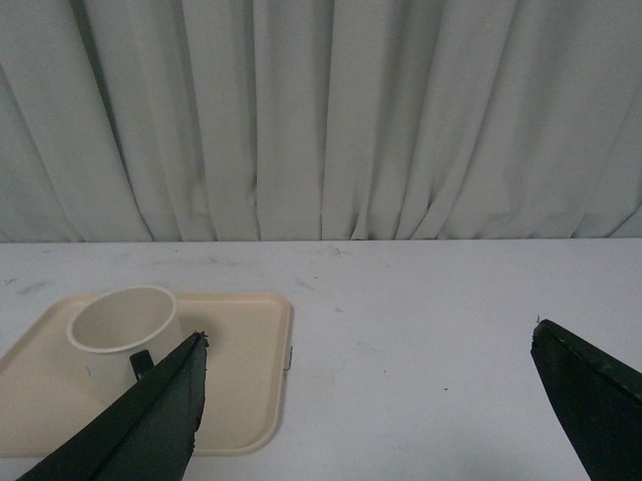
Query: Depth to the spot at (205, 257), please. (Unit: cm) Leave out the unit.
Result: 63.3
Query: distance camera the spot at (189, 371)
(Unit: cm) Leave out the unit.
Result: 8.7
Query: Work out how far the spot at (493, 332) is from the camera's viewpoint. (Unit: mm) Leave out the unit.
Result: 485
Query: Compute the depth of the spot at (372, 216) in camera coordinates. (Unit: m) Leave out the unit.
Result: 0.636
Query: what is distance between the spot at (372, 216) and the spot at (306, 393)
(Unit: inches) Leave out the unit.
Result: 12.5
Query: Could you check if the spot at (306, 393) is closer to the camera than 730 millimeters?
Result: Yes.
